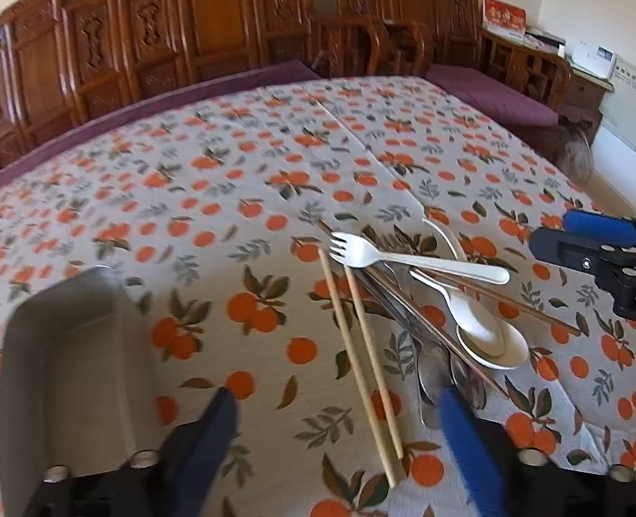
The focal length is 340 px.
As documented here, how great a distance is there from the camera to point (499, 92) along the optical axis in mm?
986

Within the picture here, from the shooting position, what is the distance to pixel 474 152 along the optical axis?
43.3 centimetres

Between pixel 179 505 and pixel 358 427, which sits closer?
pixel 179 505

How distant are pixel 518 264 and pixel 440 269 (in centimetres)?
10.4

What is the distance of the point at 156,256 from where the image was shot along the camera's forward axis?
11.62 inches

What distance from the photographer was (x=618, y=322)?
0.760ft

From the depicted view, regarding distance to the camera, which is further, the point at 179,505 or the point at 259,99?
the point at 259,99

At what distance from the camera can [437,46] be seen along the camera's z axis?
48.16 inches

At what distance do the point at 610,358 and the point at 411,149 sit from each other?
0.35m

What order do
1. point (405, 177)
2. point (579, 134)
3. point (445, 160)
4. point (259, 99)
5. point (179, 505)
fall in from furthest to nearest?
1. point (579, 134)
2. point (259, 99)
3. point (445, 160)
4. point (405, 177)
5. point (179, 505)

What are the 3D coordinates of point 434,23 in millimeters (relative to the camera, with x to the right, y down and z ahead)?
(480, -1063, 1161)

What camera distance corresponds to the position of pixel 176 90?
1056mm

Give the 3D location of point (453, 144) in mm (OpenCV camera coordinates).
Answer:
(193, -171, 445)

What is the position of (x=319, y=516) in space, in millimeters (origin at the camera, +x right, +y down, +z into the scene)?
(-2, 144, 149)

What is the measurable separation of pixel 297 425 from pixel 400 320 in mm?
107

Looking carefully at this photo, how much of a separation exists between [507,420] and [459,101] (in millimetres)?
619

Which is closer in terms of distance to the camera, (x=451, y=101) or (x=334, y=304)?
(x=334, y=304)

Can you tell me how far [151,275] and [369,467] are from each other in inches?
9.38

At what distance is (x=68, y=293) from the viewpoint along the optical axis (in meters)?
0.21

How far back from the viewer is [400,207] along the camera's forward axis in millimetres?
334

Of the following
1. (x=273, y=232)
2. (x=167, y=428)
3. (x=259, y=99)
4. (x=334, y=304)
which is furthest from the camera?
(x=259, y=99)

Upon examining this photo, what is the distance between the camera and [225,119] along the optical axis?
0.51m

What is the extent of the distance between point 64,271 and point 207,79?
105.0cm
